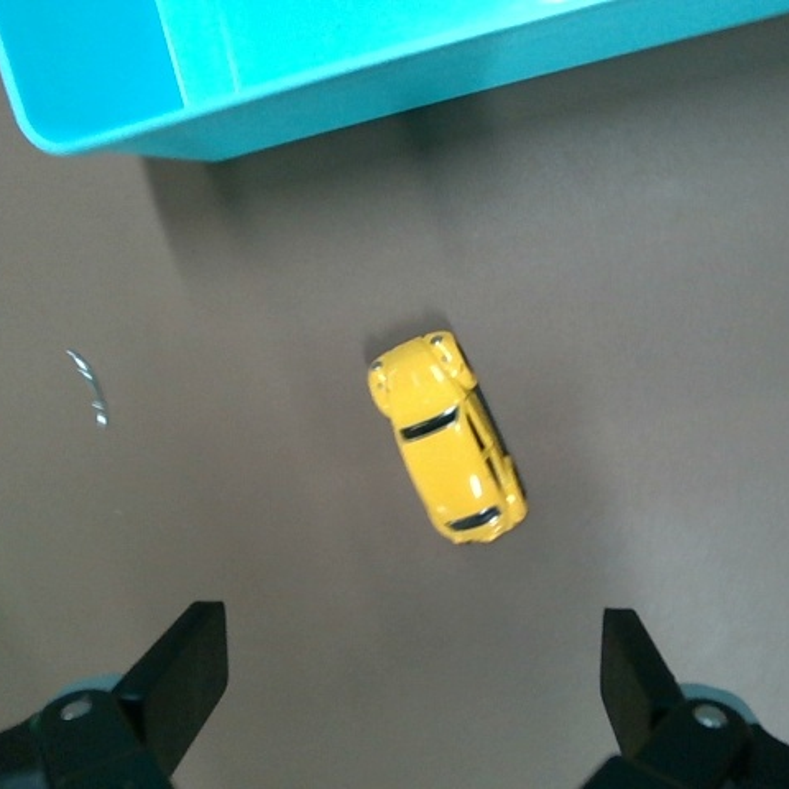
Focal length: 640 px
If the teal bin at (211, 81) is the target, which direction of camera turn would worsen the aim, left or right?
1) right
2) left
1)
With pixel x increasing to the right, is the teal bin at (211, 81)'s x-coordinate minus the image centre's x negative or positive?
1) negative
2) positive
1)
